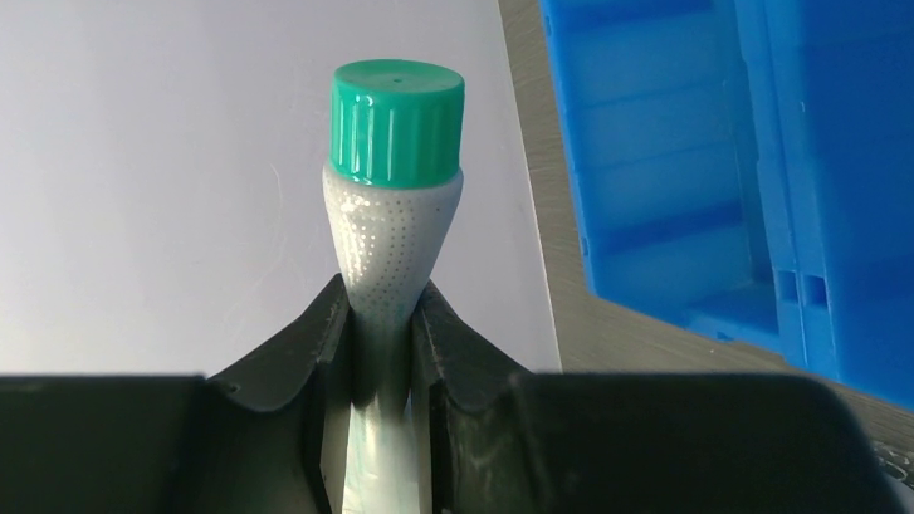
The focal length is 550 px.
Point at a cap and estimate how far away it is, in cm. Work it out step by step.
Position in the image: (395, 96)
Edges: (330, 120), (460, 126)
Size in the image = √((460 - 330)² + (126 - 120)²) = 130 px
Physical size ≈ 2.5 cm
Depth = focal length × physical size / size in the image = 550 × 2.5 / 130 = 10.6 cm
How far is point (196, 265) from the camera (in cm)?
67.8
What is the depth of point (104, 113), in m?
0.651
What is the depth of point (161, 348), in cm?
67.7
